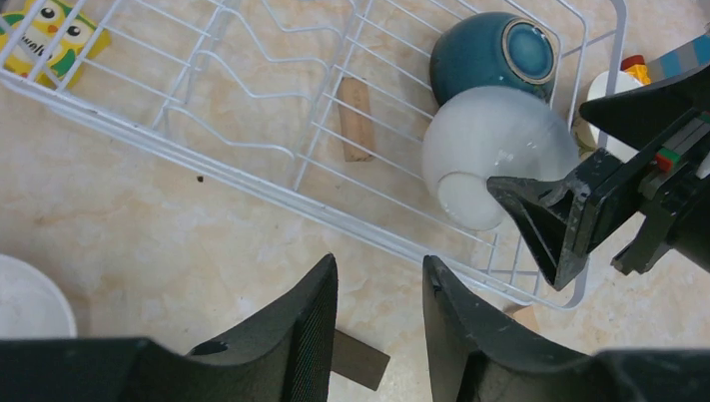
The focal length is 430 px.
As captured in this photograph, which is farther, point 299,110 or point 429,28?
point 429,28

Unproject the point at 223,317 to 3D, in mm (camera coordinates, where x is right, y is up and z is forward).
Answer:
(-99, -88, 329)

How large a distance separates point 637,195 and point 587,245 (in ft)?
0.10

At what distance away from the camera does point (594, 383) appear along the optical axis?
34 mm

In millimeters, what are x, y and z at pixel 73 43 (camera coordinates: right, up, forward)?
(-199, 112, 318)

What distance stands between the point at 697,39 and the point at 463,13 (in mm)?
265

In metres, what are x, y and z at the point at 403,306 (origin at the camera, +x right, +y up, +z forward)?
(0.044, -0.094, 0.378)

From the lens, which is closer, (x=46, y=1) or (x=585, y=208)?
(x=585, y=208)

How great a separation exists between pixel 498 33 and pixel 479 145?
131mm

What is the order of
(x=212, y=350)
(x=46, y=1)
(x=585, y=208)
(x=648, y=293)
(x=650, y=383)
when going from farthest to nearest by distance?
1. (x=648, y=293)
2. (x=46, y=1)
3. (x=585, y=208)
4. (x=212, y=350)
5. (x=650, y=383)

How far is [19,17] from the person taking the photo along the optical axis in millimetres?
309

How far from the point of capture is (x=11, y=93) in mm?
315

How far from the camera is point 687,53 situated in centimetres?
47.2

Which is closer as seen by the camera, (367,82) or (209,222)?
(209,222)

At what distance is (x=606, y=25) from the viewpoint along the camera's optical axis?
552 millimetres

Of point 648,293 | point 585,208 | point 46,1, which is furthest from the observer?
point 648,293

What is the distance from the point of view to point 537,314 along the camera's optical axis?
0.42 meters

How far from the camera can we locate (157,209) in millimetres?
330

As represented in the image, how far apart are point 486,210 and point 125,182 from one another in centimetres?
26.5

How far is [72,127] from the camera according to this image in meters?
0.32

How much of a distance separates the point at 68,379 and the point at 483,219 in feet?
0.98

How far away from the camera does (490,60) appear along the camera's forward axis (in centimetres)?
35.7

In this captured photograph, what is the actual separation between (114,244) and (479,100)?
279mm
